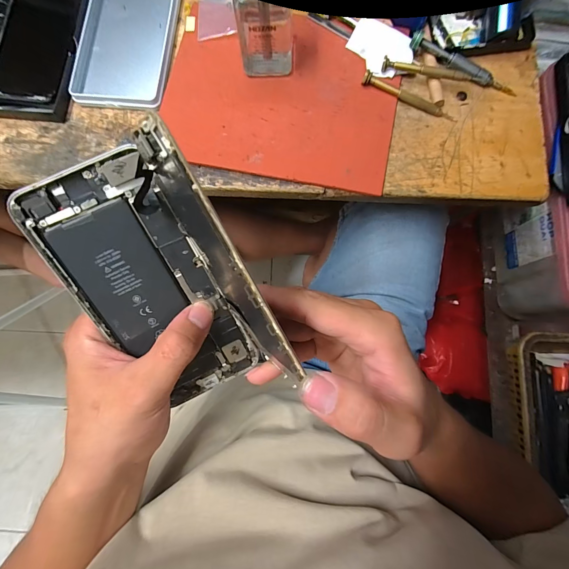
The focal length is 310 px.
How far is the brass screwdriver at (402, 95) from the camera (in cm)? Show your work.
Opposite edges: (363, 76), (453, 121)
True size parallel to the image plane ≈ 10.7 cm
Apparent size = sqrt((453 - 363)^2 + (121 - 76)^2) = 101 px
Depth = focal length * true size / apparent size = 310 * 10.7 / 101 = 32.8 cm
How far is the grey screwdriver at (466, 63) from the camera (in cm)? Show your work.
Opposite edges: (414, 34), (515, 95)
True size parallel to the image plane ≈ 12.6 cm
Apparent size = sqrt((515 - 414)^2 + (95 - 34)^2) = 118 px
Depth = focal length * true size / apparent size = 310 * 12.6 / 118 = 33.1 cm
